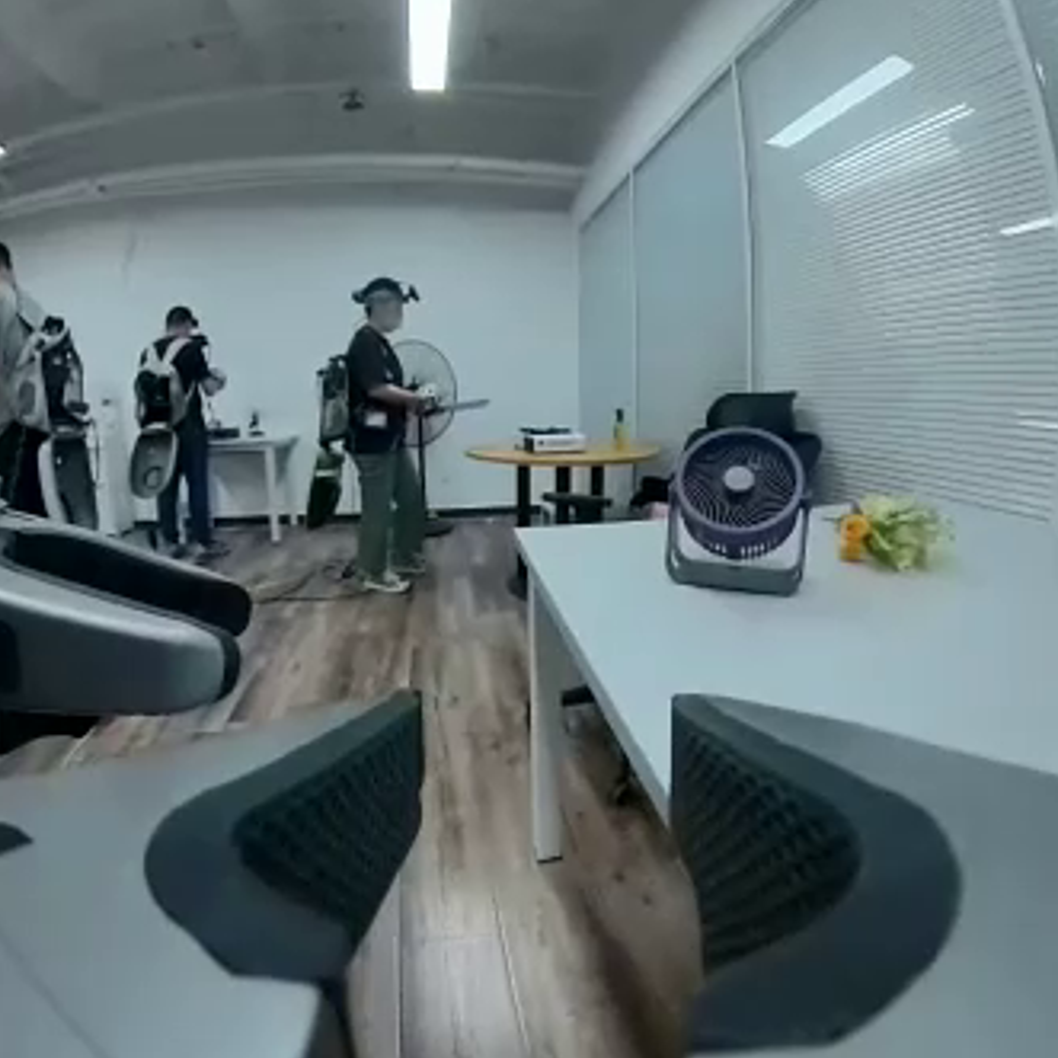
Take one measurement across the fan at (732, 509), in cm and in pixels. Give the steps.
Real size ≈ 16.0 cm
Edges: (668, 505), (805, 514)
Apparent size = √((805 - 668)² + (514 - 505)²) = 137 px
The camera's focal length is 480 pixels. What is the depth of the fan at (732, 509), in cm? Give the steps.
Depth = focal length · real size / apparent size = 480 · 16.0 / 137 = 56.1 cm
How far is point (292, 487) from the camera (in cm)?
368.8
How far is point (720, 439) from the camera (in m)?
0.60
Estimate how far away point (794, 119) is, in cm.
132.7
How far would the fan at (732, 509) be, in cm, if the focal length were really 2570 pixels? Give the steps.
Depth = focal length · real size / apparent size = 2570 · 16.0 / 137 = 300.1 cm
